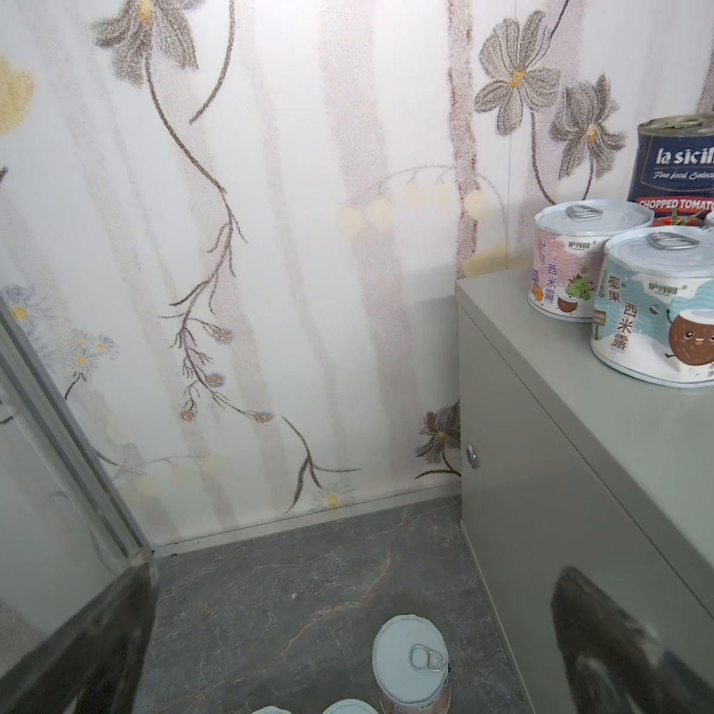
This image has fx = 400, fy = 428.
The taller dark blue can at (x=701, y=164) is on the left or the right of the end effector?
right

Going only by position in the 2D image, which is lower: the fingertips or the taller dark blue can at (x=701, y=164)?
the fingertips

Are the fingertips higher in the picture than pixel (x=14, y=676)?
yes

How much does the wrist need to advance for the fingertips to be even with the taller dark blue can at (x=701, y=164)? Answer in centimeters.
21.5 cm

